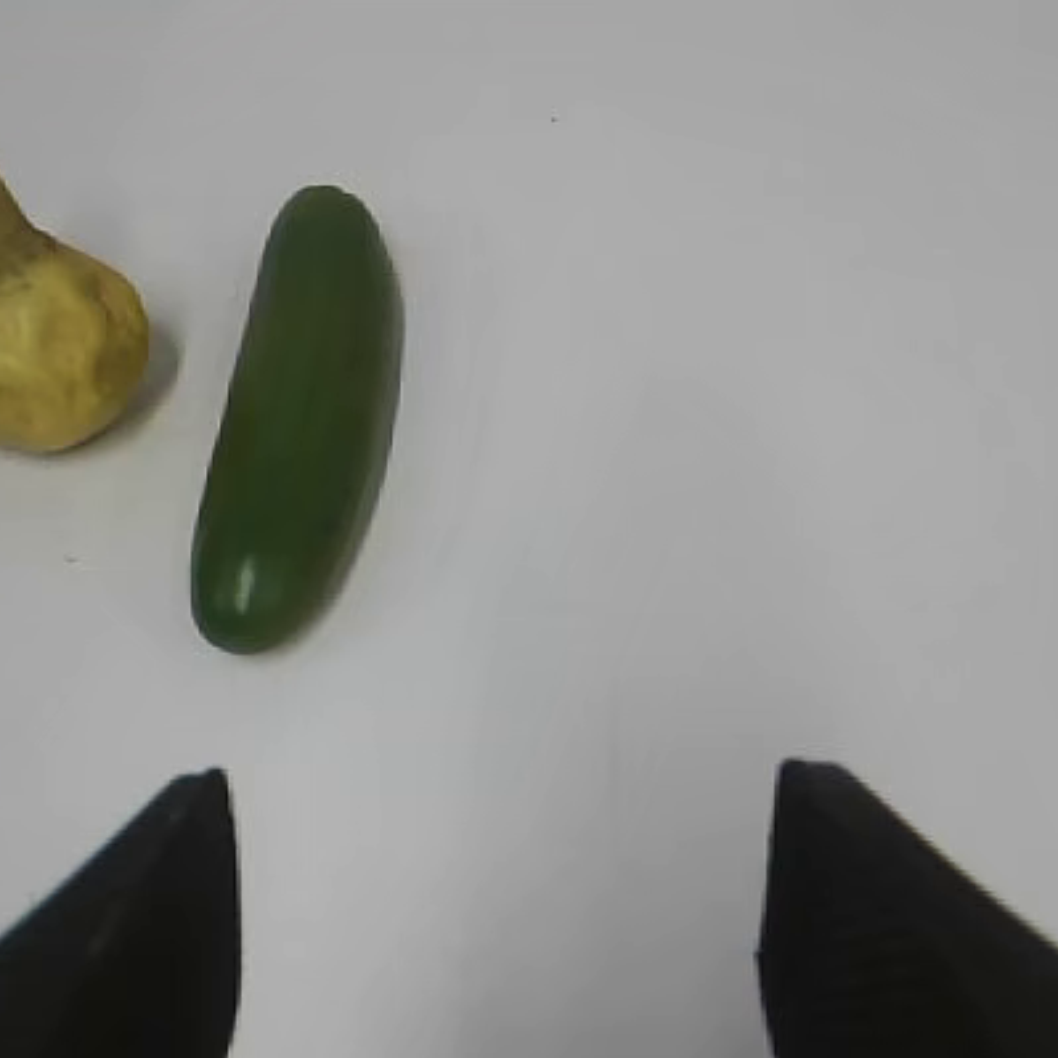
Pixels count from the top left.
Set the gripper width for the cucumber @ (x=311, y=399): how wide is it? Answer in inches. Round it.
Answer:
~2in
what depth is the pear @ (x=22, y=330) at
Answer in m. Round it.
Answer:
~0.38m
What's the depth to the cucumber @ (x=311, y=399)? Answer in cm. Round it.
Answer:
~39cm
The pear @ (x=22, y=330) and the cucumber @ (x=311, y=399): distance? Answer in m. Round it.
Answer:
~0.09m
